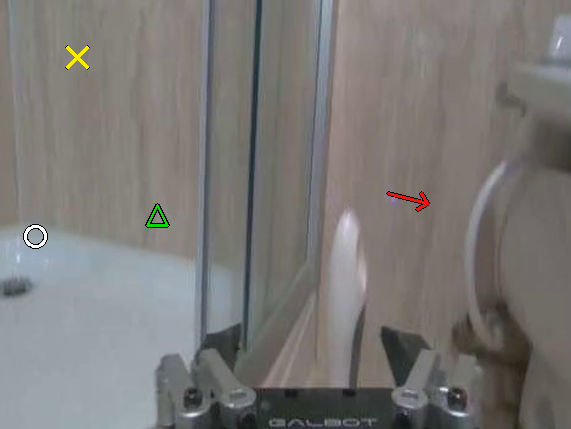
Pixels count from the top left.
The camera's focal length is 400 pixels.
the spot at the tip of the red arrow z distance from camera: 82.0 cm
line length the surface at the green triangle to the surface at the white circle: 32.9 cm
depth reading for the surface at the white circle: 103.4 cm
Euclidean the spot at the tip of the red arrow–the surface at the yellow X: 88.3 cm
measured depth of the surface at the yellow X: 101.6 cm
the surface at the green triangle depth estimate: 98.7 cm
